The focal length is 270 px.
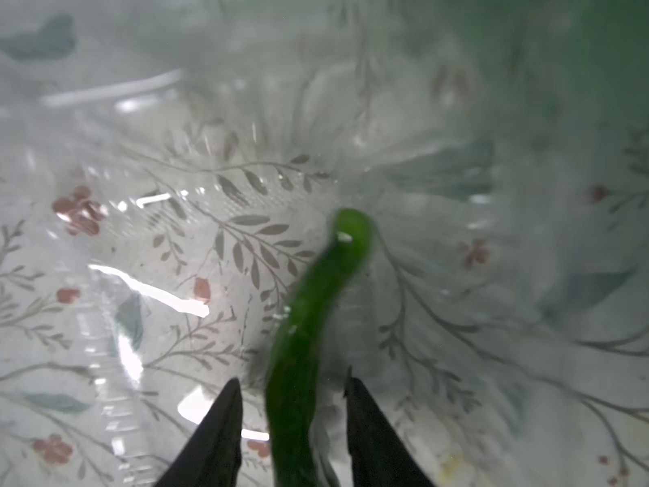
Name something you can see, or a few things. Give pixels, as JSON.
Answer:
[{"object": "small green pepper", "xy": [323, 274]}]

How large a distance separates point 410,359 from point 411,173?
0.06 metres

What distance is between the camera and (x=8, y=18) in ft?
0.23

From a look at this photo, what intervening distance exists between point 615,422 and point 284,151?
152mm

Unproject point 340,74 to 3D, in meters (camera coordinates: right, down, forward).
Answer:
(0.004, -0.047, 0.082)

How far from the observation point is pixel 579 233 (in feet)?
0.32

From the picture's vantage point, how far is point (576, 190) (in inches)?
3.74

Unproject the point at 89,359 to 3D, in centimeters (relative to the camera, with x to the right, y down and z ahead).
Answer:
(-8.9, 4.1, 9.4)

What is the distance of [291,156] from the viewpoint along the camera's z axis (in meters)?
0.09

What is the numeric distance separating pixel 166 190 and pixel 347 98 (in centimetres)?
6.3

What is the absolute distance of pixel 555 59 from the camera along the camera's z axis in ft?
0.28

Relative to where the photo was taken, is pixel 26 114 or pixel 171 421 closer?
pixel 26 114

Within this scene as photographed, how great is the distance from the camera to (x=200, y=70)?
0.256ft

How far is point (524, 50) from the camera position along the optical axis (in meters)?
0.09

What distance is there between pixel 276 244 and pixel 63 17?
89 mm

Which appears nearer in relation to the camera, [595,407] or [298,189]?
[298,189]

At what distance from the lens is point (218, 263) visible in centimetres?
9.1
